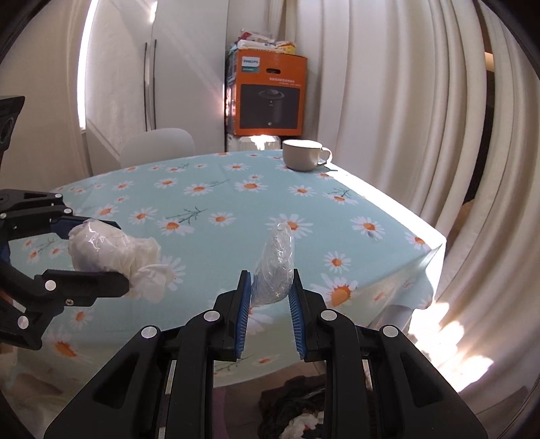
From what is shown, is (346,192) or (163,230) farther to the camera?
(346,192)

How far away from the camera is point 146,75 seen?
875mm

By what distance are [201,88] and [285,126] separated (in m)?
0.601

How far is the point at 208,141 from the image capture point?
4.248 ft

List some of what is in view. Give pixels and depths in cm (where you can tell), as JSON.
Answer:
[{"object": "orange box", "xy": [270, 98], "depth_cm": 103.0}, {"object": "small clear plastic wad", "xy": [275, 267]}, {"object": "white chair", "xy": [159, 145], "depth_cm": 87.3}, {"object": "white cup", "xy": [304, 154], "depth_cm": 47.8}, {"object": "table", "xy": [216, 203], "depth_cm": 35.1}]

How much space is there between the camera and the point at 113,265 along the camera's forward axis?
0.291 ft

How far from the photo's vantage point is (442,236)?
0.292 meters

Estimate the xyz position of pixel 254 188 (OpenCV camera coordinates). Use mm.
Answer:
(-21, -72, 406)

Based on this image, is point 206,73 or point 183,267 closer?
point 183,267

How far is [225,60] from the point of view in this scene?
1.019m

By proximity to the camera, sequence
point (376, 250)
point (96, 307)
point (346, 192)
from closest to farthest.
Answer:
point (96, 307)
point (376, 250)
point (346, 192)

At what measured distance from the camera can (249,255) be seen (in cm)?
24.4

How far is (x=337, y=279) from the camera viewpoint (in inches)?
8.44

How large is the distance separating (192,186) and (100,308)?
0.308m

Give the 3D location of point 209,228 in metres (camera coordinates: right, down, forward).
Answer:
(-0.079, 0.004, 0.287)

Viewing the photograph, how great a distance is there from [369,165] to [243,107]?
2.382 feet

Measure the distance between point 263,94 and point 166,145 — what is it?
596 millimetres

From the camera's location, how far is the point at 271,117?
1099 mm
